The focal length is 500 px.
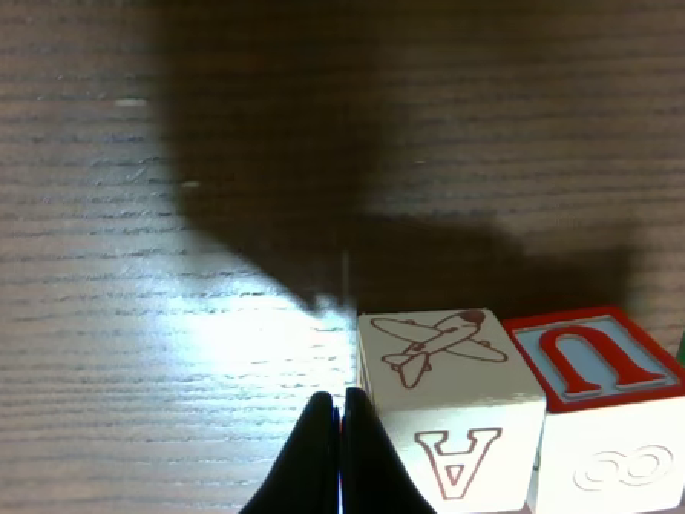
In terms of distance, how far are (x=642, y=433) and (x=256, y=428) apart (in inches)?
3.27

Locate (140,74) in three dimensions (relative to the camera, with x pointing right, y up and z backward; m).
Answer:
(-0.036, 0.032, -0.086)

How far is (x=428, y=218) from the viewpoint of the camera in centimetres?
10.2

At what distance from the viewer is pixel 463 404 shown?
8.9cm

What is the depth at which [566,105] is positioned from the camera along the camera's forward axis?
0.094 metres

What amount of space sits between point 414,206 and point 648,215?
0.166ft

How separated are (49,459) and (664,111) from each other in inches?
6.25

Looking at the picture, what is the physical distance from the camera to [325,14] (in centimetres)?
8.4

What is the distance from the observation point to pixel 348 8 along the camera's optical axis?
0.275 feet

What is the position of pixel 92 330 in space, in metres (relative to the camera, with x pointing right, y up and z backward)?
(-0.055, -0.016, -0.107)

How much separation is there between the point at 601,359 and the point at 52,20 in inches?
4.65

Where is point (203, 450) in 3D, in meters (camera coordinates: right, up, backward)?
(-0.035, -0.049, -0.125)

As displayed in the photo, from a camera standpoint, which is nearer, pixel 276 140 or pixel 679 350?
pixel 276 140

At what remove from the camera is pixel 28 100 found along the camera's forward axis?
8.6cm

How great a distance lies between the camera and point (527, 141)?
0.318 feet

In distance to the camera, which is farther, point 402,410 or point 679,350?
point 679,350

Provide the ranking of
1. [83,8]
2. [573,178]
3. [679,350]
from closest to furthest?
[83,8]
[573,178]
[679,350]

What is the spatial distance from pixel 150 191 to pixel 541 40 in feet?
0.254

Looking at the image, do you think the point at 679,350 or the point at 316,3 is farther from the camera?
the point at 679,350

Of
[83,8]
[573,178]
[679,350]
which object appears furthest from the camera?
[679,350]

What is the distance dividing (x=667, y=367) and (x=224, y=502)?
0.111 m

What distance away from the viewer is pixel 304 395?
12.0 centimetres

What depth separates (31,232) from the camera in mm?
96
